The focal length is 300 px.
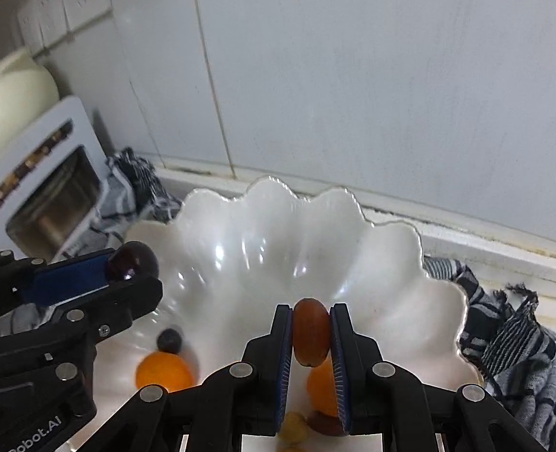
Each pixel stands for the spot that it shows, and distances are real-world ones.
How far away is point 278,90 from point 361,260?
15.0 cm

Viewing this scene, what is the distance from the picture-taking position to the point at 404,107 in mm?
179

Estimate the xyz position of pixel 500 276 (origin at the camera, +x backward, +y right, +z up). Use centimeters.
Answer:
(-21.8, 20.6, -4.7)

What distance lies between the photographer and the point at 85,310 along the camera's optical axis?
0.091m

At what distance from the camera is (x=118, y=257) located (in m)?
0.130

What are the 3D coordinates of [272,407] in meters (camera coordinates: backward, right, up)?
(-0.069, -0.003, -0.048)

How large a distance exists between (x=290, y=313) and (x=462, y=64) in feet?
0.567

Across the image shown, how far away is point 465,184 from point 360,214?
3.52 inches

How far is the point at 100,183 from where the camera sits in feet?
1.134

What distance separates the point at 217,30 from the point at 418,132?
0.557ft

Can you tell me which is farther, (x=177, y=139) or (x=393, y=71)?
(x=177, y=139)

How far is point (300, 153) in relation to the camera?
250 mm

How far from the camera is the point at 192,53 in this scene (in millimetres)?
214

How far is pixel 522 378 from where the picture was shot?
14.3 centimetres

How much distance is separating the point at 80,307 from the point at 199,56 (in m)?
0.210

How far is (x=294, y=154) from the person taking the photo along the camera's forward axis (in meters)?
0.254

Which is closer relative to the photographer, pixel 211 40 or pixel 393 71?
pixel 393 71

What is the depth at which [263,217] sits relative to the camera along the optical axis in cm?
25.5

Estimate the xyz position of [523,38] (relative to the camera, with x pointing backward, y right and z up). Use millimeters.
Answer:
(-102, 139, 113)

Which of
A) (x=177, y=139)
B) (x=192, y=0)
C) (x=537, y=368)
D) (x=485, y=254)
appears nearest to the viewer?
(x=537, y=368)

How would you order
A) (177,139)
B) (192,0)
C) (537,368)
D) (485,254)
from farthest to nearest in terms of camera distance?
1. (177,139)
2. (485,254)
3. (192,0)
4. (537,368)

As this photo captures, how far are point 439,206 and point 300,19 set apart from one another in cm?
18.3
